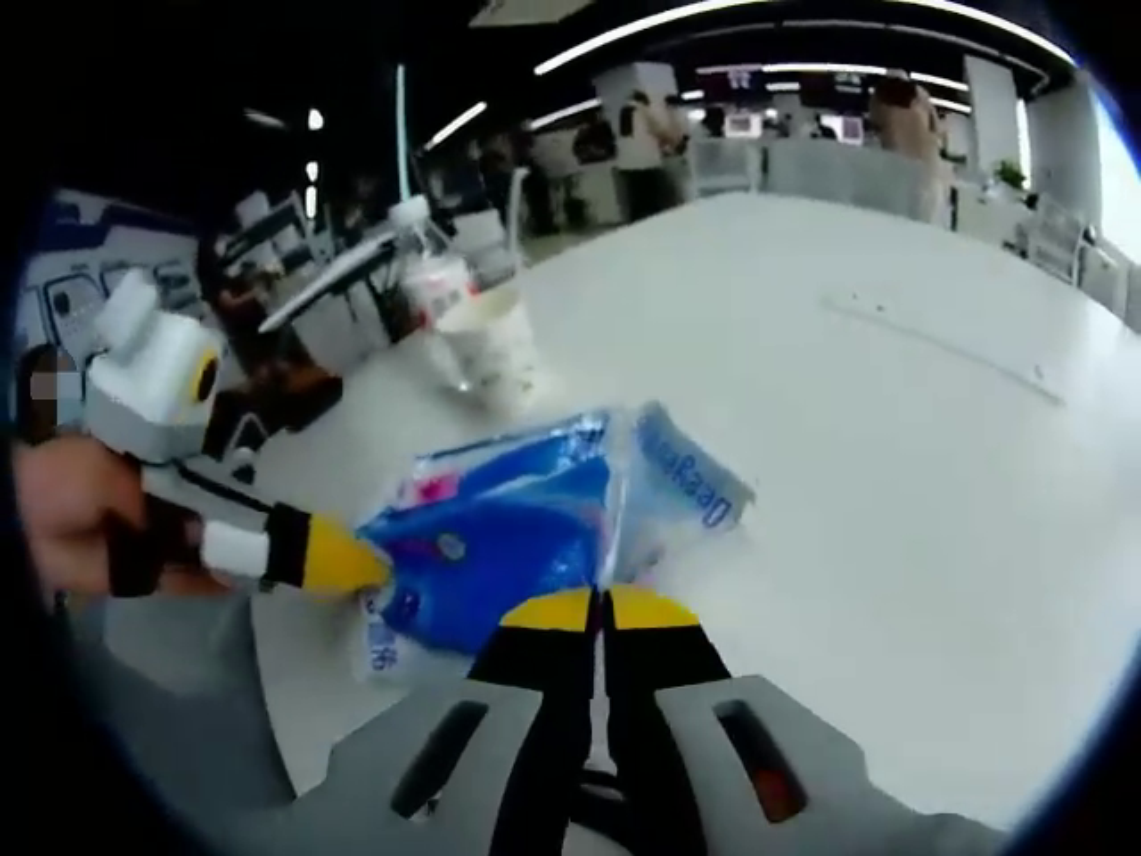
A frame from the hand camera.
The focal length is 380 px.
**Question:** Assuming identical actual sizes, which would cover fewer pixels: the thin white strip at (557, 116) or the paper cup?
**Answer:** the thin white strip

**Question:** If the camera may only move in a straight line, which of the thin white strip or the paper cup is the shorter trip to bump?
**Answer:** the paper cup

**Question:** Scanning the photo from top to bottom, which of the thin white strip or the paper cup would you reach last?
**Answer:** the paper cup

